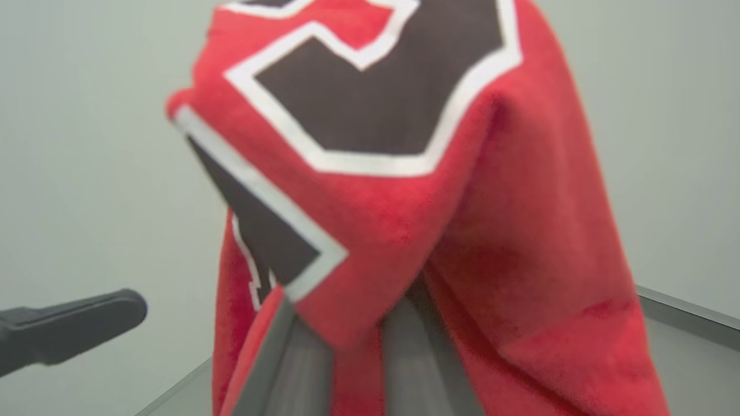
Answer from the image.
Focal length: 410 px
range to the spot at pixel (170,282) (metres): 0.651
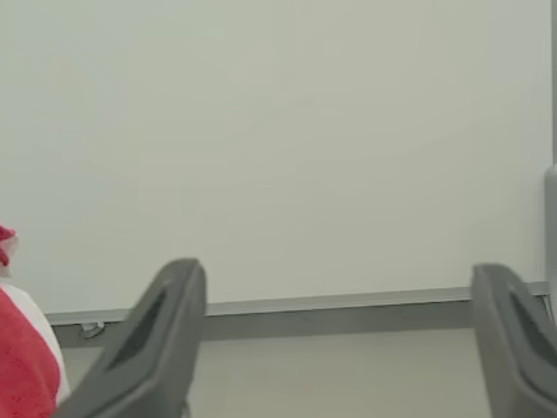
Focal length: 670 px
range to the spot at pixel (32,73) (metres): 0.784
